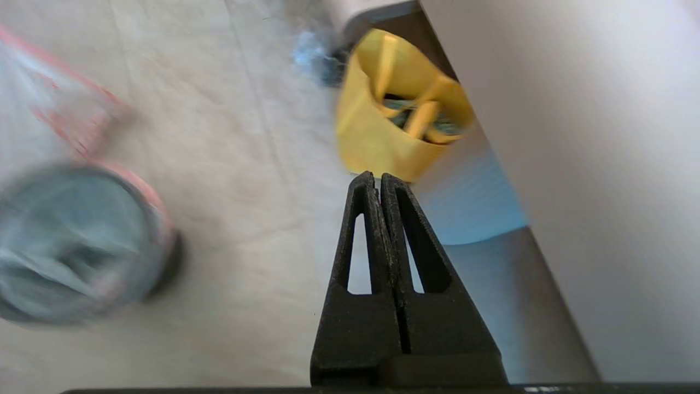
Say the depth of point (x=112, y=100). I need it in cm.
Point (x=112, y=100) sits about 76.7 cm away.

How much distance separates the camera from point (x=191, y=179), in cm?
It's 87.0 cm away.

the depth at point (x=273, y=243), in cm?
85.3 cm.

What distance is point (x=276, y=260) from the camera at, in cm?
Roughly 84.3 cm from the viewpoint.

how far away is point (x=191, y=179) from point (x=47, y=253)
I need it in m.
I'd say 0.332 m.

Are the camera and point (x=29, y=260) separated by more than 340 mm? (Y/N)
Y

